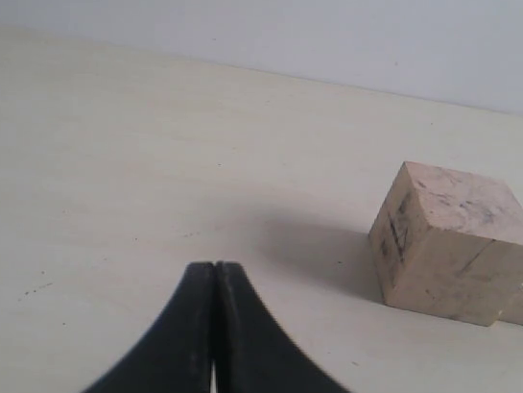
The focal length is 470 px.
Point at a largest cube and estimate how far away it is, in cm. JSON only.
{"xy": [445, 251], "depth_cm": 30.5}
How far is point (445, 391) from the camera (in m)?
0.29
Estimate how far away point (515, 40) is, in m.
0.61
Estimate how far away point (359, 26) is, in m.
0.62
